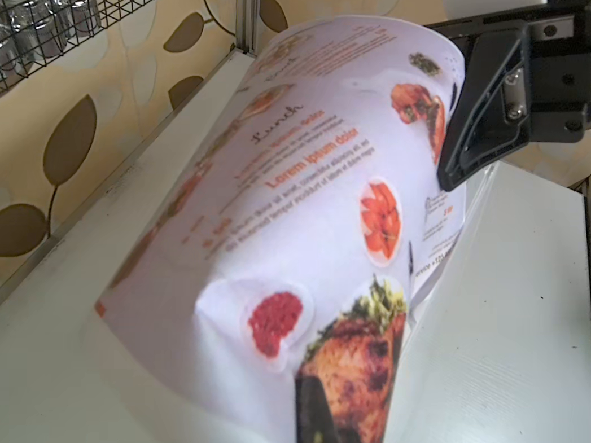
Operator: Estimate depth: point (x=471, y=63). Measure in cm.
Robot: 20.2 centimeters
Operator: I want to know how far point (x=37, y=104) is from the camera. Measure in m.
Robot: 0.423 meters
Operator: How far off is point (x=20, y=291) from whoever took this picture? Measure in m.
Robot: 0.472 meters
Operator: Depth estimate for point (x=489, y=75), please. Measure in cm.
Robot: 19.4 centimeters
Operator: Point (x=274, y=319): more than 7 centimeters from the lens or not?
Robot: yes
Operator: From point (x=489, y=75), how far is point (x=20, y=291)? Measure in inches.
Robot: 21.3 inches
